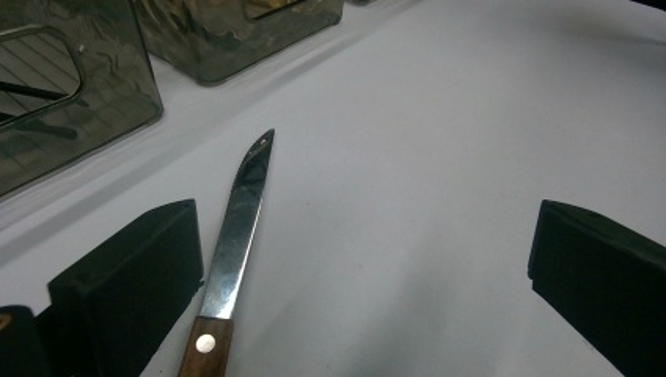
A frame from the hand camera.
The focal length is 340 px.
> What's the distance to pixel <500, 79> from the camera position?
Somewhere near 26.6 centimeters.
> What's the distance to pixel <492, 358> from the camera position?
Somewhere near 12.6 centimeters.
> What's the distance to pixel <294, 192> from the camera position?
Somewhere near 16.7 centimeters.
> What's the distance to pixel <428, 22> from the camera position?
Somewhere near 31.8 centimeters.
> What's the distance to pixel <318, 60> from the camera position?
Somewhere near 25.0 centimeters.
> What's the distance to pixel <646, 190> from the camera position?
Somewhere near 20.0 centimeters.
